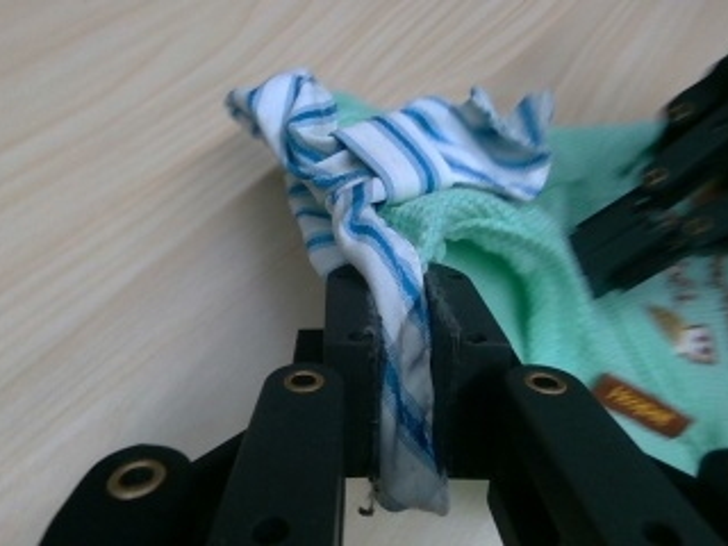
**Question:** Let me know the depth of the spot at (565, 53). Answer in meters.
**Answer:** Roughly 0.266 metres.

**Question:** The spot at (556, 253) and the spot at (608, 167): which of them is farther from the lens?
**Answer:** The spot at (608, 167).

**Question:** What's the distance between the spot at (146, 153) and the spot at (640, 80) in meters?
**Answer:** Roughly 0.250 metres.

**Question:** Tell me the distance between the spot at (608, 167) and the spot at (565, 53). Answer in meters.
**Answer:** Roughly 0.099 metres.

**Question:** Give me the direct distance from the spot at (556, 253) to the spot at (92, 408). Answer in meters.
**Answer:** Roughly 0.141 metres.

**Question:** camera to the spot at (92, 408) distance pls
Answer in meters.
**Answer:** Roughly 0.144 metres.

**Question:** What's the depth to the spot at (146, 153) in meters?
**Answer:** Roughly 0.191 metres.

